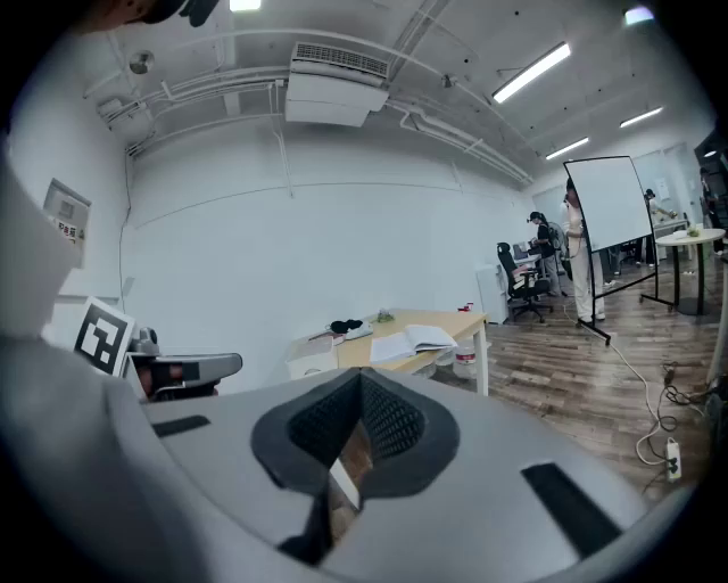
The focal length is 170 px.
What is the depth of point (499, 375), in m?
1.174
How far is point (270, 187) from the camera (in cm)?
136.6
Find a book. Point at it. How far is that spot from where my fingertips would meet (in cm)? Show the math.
Where the fingertips would meet: pixel (353, 366), depth ≈ 10.7 cm
Book: pixel (418, 338), depth ≈ 66.1 cm
Ahead = object depth - fingertip depth = 66.1 - 10.7 = 55.4 cm
Right of the fingertips ≈ 22.4 cm
Down from the fingertips ≈ 16.0 cm
Straight-line distance = √(ahead² + right² + down²) = √(55.4² + 22.4² + 16.0²) = 61.9 cm
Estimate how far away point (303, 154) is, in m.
1.513
